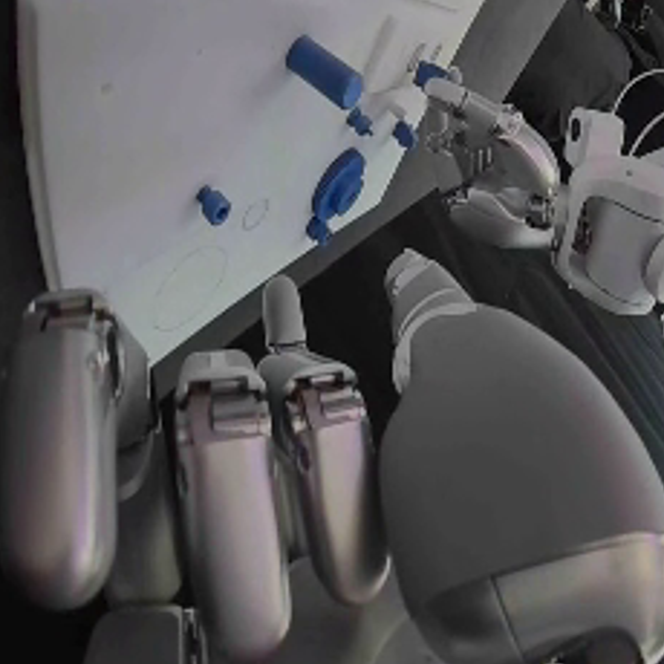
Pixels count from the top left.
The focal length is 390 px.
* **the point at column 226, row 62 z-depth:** 14.3 centimetres.
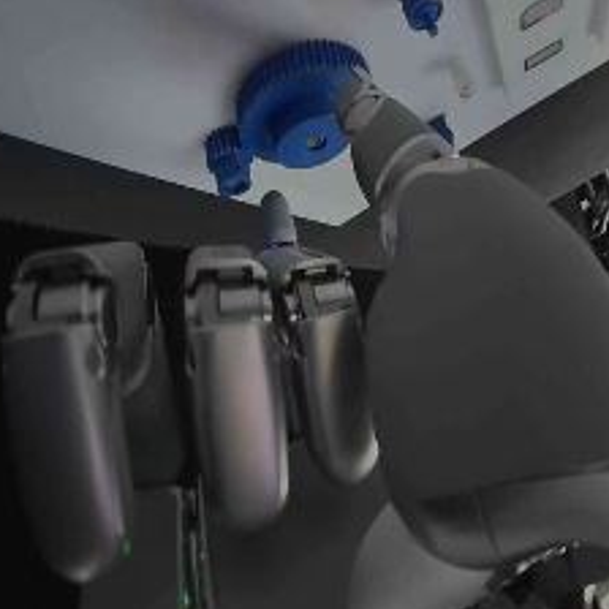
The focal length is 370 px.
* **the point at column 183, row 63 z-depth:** 11.2 centimetres.
